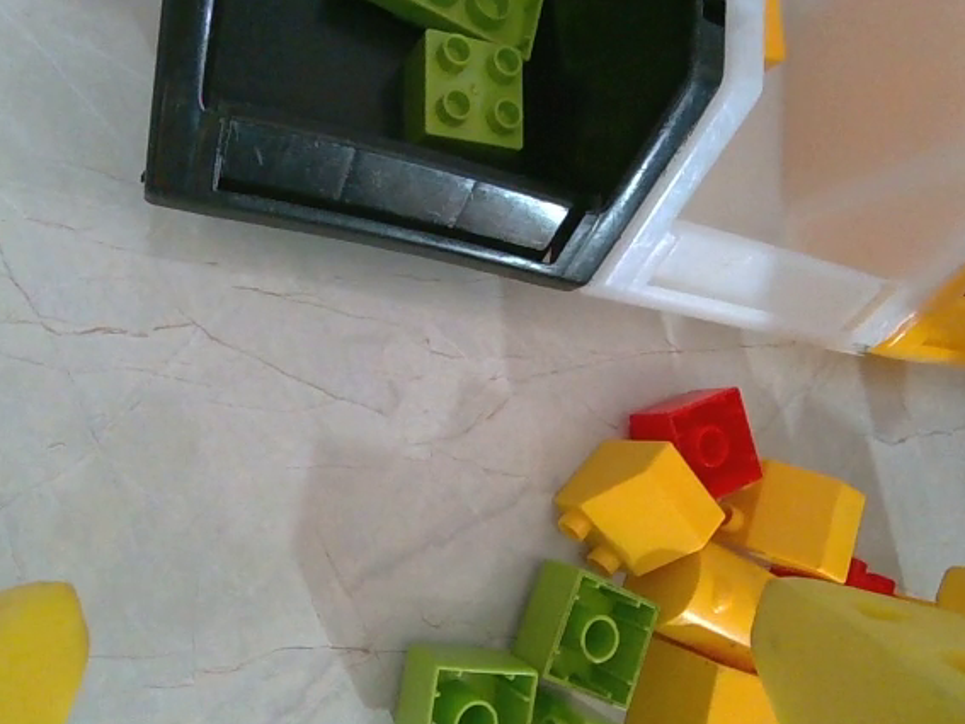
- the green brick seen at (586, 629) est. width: 3.6 cm
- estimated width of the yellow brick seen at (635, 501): 4.2 cm
